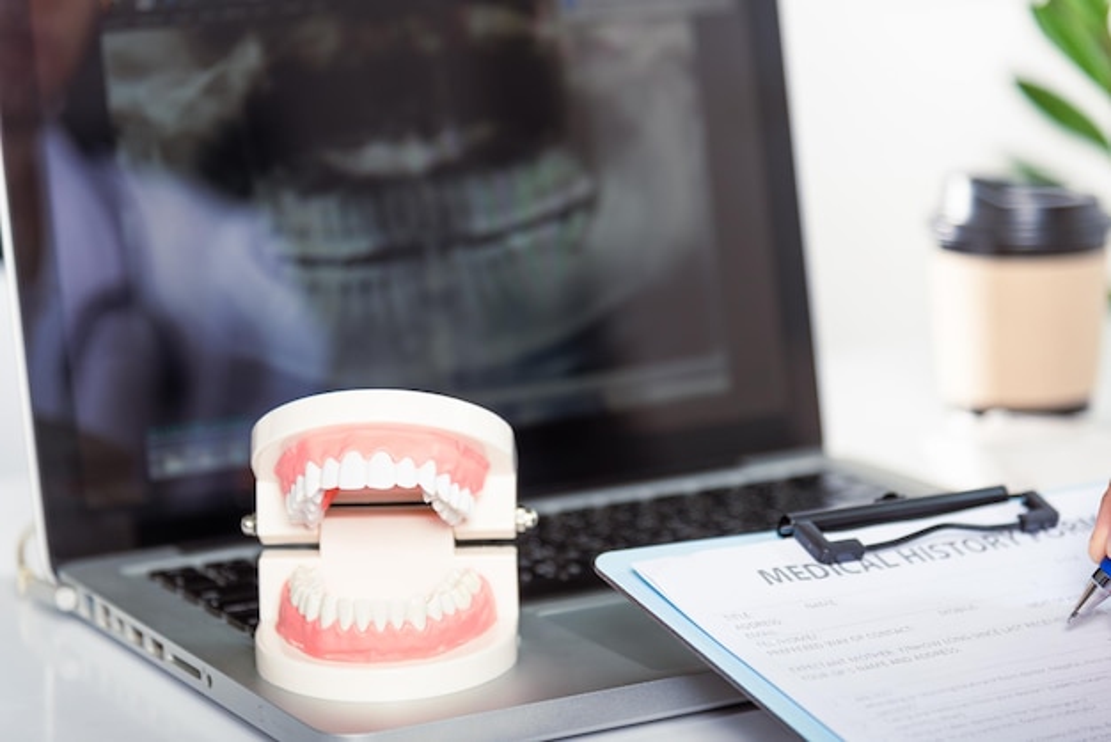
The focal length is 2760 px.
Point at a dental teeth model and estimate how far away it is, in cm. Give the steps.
Pixel: (384, 545)
Endpoints: (377, 389), (387, 698)
Size in the image = √((387 − 377)² + (698 − 389)²) = 309 px
Real size ≈ 9.7 cm
Distance = focal length × real size / size in the image = 2760 × 9.7 / 309 = 86.6 cm
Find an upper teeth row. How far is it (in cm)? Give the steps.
Pixel: (375, 480)
Endpoints: (290, 487), (469, 490)
Size in the image = √((469 − 290)² + (490 − 487)²) = 179 px
Real size ≈ 5.5 cm
Distance = focal length × real size / size in the image = 2760 × 5.5 / 179 = 84.8 cm
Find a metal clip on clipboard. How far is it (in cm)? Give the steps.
Pixel: (906, 512)
Endpoints: (781, 533), (1047, 505)
Size in the image = √((1047 − 781)² + (533 − 505)²) = 267 px
Real size ≈ 9.0 cm
Distance = focal length × real size / size in the image = 2760 × 9.0 / 267 = 93.0 cm
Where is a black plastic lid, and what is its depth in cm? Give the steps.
Pixel: (1017, 219)
Endpoints: (937, 215), (1106, 224)
Size in the image = √((1106 − 937)² + (224 − 215)²) = 169 px
Real size ≈ 7.7 cm
Distance = focal length × real size / size in the image = 2760 × 7.7 / 169 = 125.8 cm
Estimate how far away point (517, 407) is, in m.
1.13
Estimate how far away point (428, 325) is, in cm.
111.6
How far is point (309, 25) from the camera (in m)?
1.09
